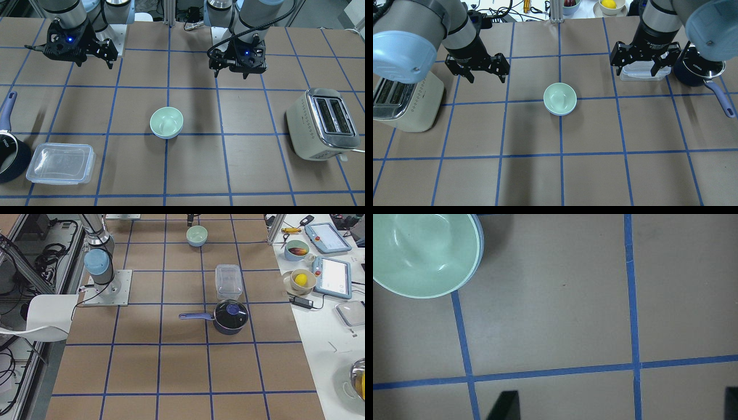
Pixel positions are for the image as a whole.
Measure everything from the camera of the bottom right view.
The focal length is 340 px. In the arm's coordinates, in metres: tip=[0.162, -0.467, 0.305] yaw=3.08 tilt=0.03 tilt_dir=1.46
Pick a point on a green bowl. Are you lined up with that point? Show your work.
Green bowl: at (416, 239)
Going straight down, the gripper lands at: (604, 284)
Error right in the picture ≈ -0.245 m
Error up in the picture ≈ 0.068 m
Picture right, in the arm's axes = (cos(yaw), sin(yaw)) = (cos(3.08), sin(3.08)) = (-0.998, 0.062)
Picture up, in the arm's axes = (-sin(yaw), cos(yaw)) = (-0.062, -0.998)
Move = error right × picture right + error up × picture up = -0.245 × (-0.998, 0.062) + 0.068 × (-0.062, -0.998) = (0.240, -0.083) m
New position = tip + move = (0.162, -0.467) + (0.240, -0.083) = (0.402, -0.550) m
Length of the move = √(0.240² + (-0.083)²) = 0.254 m
Lined up (within 0.02 m)? 0.254 ≥ 0.02, so no
